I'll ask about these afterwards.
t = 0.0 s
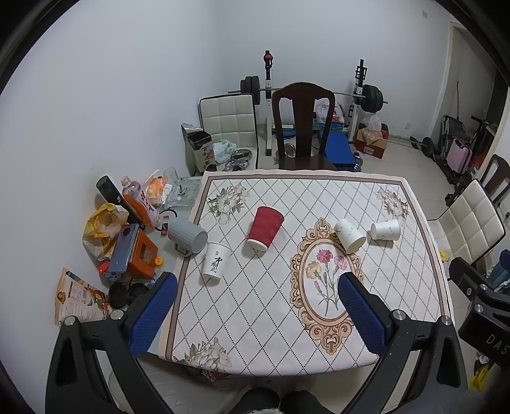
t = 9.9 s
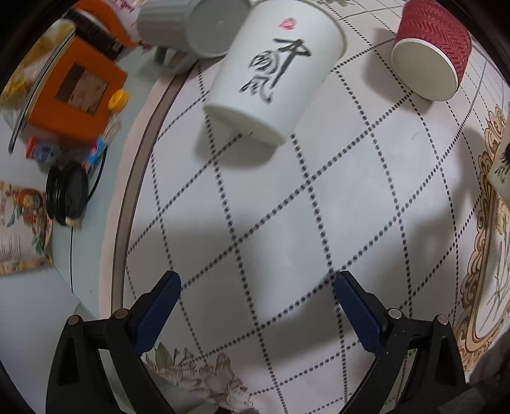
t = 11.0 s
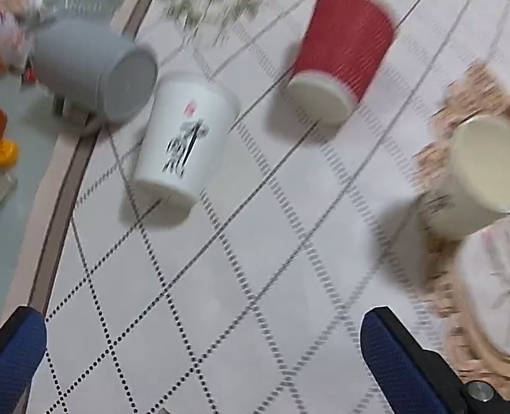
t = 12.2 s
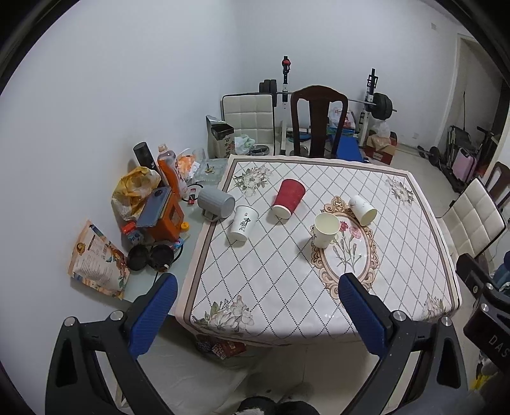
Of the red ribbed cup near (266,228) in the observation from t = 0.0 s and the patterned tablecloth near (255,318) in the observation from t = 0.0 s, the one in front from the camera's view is the patterned tablecloth.
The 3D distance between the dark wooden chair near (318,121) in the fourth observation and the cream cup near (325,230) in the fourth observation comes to 108.1 centimetres.
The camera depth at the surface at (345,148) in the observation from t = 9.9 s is 11.8 centimetres.
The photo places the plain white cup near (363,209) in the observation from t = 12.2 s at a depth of 55.6 centimetres.
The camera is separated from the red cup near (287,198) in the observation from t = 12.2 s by 59.9 centimetres.
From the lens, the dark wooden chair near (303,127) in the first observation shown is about 120.4 centimetres away.
